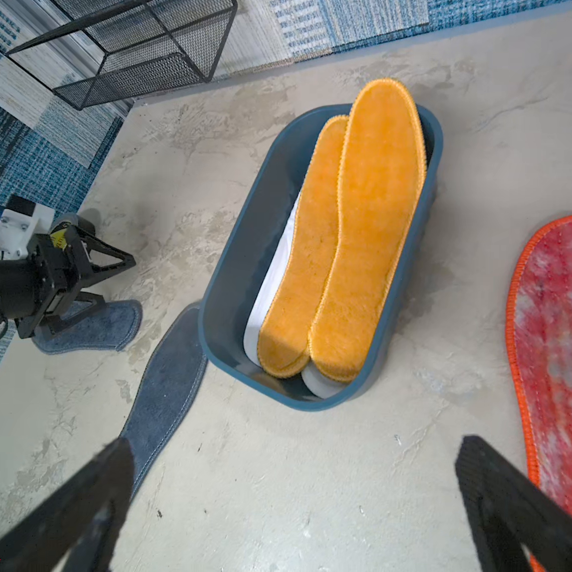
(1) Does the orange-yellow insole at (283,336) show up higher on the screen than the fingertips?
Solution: Yes.
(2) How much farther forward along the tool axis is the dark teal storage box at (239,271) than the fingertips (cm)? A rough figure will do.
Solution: 23 centimeters.
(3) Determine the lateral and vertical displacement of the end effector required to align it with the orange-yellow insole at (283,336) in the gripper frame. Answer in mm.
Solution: 13 millimeters left and 97 millimeters down.
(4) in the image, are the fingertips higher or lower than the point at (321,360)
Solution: Lower.
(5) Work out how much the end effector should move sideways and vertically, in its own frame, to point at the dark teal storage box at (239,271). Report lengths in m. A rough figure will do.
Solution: 0.06 meters left and 0.06 meters down.
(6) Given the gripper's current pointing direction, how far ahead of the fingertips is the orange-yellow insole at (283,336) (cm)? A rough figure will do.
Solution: 18 centimeters.
